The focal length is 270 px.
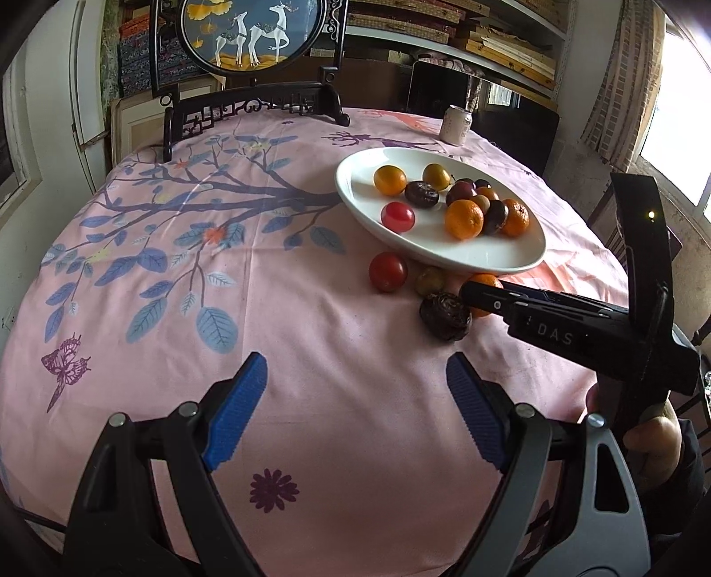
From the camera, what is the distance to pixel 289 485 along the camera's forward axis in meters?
0.111

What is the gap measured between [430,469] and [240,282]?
18.8 cm

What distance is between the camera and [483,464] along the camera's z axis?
126 millimetres

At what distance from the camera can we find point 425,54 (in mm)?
997

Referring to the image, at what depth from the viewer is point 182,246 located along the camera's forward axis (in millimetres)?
222

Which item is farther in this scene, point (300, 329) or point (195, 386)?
point (300, 329)

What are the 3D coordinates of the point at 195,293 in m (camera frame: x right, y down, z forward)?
(-0.125, 0.009, 0.188)

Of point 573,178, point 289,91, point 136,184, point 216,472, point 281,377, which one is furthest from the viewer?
point 573,178

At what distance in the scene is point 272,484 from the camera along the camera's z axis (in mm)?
110

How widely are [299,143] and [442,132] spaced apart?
34.8 centimetres

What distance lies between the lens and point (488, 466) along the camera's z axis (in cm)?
12.5

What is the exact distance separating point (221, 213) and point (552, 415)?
1.182ft

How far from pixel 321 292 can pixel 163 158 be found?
425mm

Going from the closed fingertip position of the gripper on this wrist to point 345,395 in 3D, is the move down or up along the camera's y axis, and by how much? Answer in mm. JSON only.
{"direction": "down", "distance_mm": 34}

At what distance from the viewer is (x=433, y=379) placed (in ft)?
0.555

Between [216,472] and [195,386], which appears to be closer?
[216,472]

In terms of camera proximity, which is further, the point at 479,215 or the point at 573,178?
the point at 573,178

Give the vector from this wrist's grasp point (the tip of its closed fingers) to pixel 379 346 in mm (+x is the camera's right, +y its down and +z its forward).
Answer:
(16, 10, 52)

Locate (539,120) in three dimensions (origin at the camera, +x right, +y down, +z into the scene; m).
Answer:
(1.052, -0.926, 1.091)

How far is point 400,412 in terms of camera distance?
0.151 meters

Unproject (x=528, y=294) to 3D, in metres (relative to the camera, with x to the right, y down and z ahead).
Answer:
(0.137, 0.010, 0.185)

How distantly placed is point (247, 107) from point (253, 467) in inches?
23.18

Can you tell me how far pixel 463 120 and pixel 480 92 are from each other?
87.5cm

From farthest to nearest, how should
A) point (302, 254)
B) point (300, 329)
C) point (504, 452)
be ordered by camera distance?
point (302, 254)
point (300, 329)
point (504, 452)

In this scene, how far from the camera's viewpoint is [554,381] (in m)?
0.172

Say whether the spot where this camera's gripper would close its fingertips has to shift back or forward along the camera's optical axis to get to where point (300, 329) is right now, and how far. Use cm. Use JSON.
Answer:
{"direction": "forward", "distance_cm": 5.3}

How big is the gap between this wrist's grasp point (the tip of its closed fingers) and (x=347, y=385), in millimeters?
42
